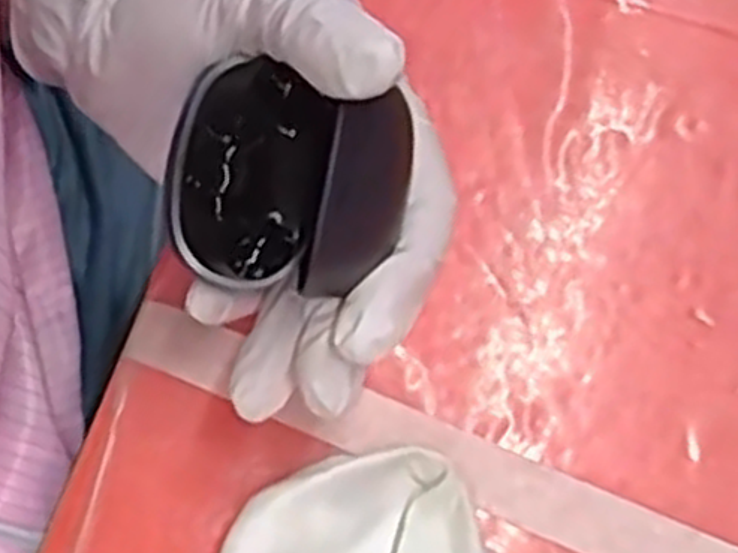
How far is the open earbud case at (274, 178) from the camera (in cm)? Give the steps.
Endpoints: (162, 180), (411, 180)
Real size ~ 6.1 cm
Size in pixels = 411 - 162 = 249 px
Focal length ~ 1070 px
Depth = focal length * real size / size in pixels = 1070 * 6.1 / 249 = 26.2 cm
